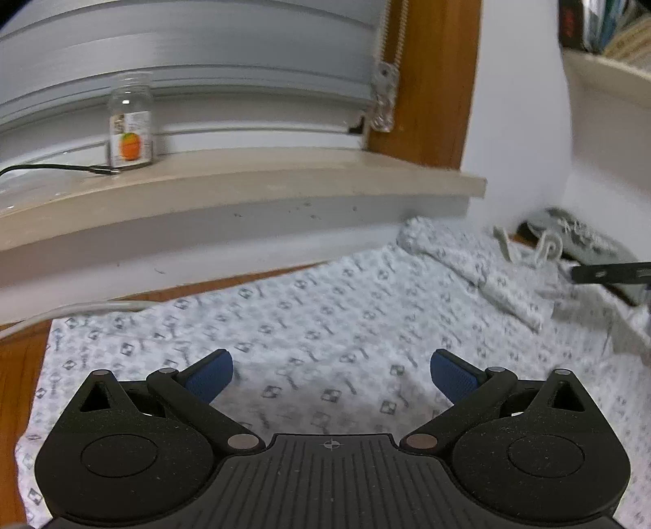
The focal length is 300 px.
**Question:** Estimate depth: pixel (282, 409). No need to be exact. Write numbers in words.
**Answer:** one hundred sixty-one millimetres

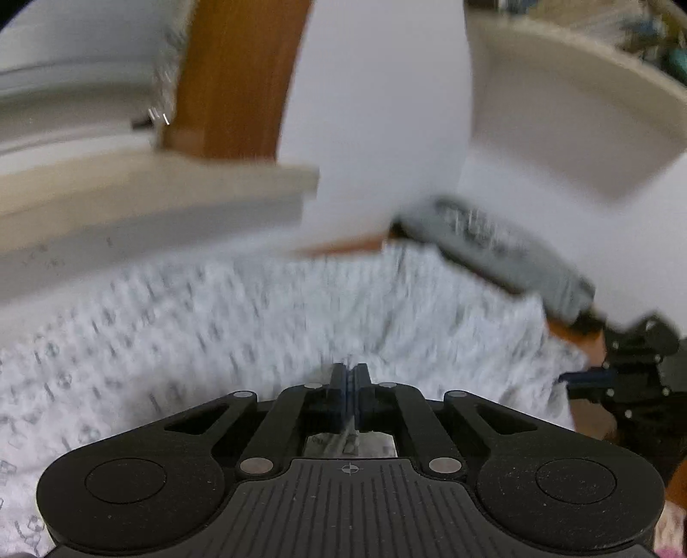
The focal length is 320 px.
**Question:** Estimate depth: pixel (242, 332). No need to be exact. Write numbers in words.
**Answer:** two hundred eighteen millimetres

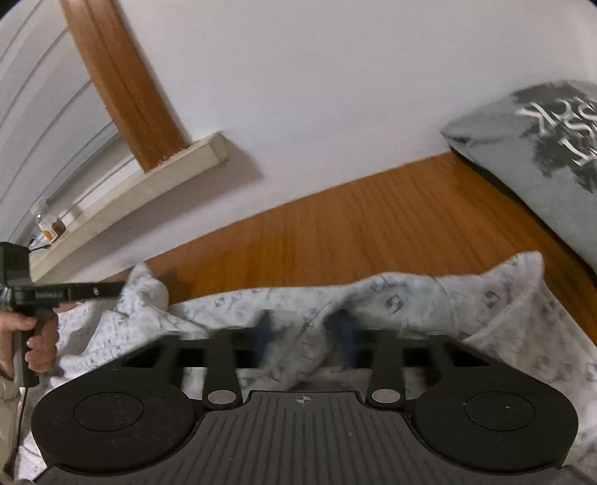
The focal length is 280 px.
**Question:** Estimate depth: pixel (484, 80). No need to be exact. Write numbers in words.
**Answer:** two hundred thirty-eight millimetres

